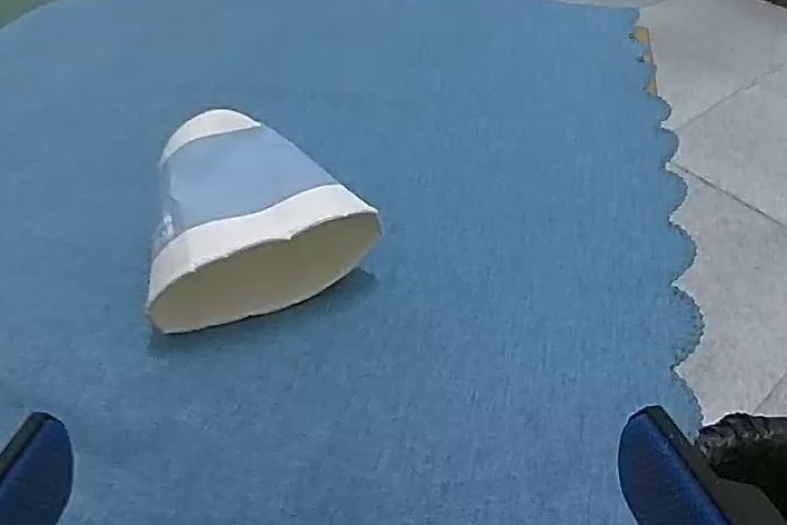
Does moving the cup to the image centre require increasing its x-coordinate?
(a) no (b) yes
b
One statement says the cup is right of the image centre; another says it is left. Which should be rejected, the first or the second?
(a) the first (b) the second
a
